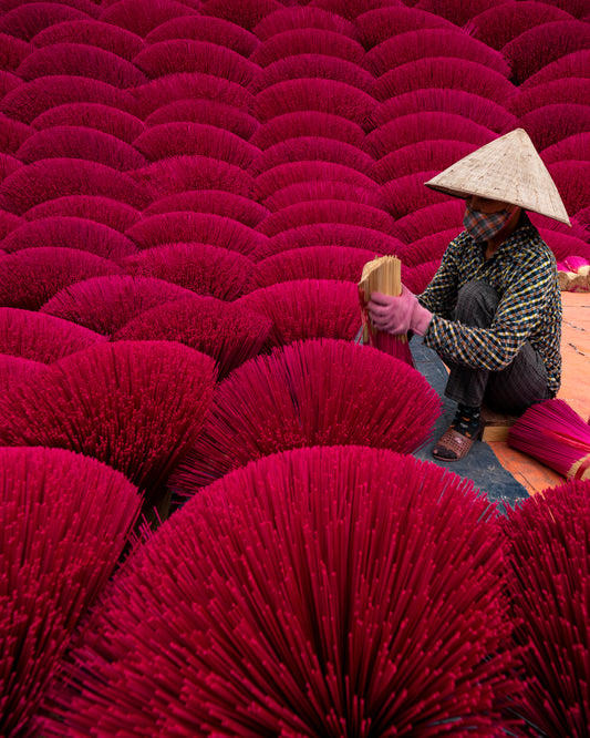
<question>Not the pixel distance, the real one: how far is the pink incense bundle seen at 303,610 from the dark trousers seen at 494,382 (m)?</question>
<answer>around 1.22 meters</answer>
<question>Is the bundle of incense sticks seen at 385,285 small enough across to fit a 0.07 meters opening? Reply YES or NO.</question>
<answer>NO</answer>
